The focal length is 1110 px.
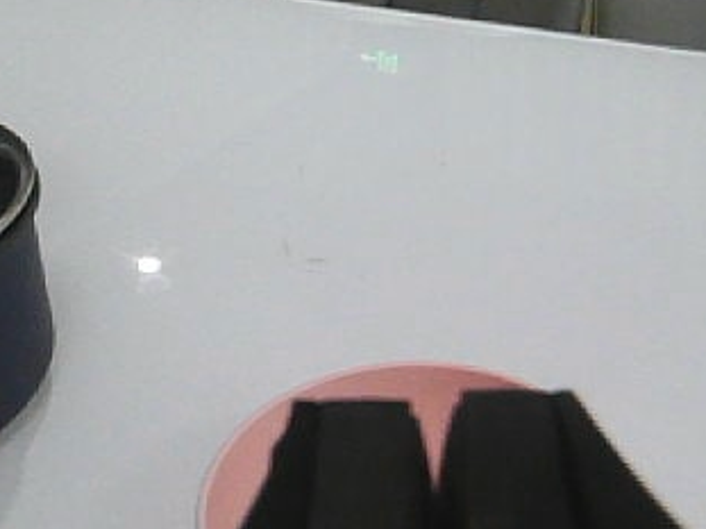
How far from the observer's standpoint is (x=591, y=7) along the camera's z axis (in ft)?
3.46

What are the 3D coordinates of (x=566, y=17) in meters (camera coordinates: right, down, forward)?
(0.206, -0.239, 1.057)

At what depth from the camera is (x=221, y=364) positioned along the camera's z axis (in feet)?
1.69

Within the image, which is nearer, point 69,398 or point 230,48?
point 69,398

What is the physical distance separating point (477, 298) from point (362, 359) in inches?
2.98

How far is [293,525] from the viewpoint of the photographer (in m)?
0.09

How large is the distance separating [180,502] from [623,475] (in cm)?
36.3

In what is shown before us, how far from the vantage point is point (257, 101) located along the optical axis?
30.74 inches

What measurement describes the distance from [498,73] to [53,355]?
0.42 meters

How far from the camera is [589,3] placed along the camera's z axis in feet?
3.47

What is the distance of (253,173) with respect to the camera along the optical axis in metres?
0.68

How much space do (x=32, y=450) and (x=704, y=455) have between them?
0.27m

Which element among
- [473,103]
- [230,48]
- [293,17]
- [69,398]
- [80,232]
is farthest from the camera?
[293,17]

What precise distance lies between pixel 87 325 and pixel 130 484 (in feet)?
0.38

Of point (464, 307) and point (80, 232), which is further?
point (80, 232)

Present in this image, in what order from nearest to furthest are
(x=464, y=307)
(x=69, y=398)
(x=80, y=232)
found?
(x=69, y=398), (x=464, y=307), (x=80, y=232)

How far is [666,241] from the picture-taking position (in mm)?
601

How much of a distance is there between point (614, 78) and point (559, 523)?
749 millimetres

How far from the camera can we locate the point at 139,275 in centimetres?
58.3

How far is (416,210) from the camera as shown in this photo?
2.094 feet

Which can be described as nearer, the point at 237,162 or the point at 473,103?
the point at 237,162

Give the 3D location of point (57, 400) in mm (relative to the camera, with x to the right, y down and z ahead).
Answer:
(-126, 58, 495)

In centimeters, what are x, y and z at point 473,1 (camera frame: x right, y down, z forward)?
(12.8, -28.1, 117.1)
